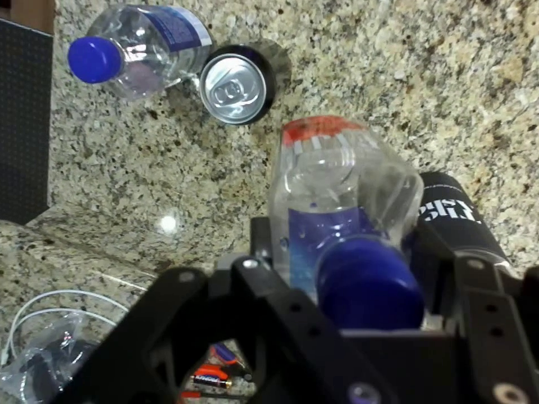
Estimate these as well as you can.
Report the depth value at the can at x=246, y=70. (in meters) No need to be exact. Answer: About 0.32 m.
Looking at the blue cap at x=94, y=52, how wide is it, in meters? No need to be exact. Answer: Something like 0.03 m.
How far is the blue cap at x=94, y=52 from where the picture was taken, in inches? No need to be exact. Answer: Close to 11 in.
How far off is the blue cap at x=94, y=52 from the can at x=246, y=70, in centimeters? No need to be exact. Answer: It's about 11 cm.
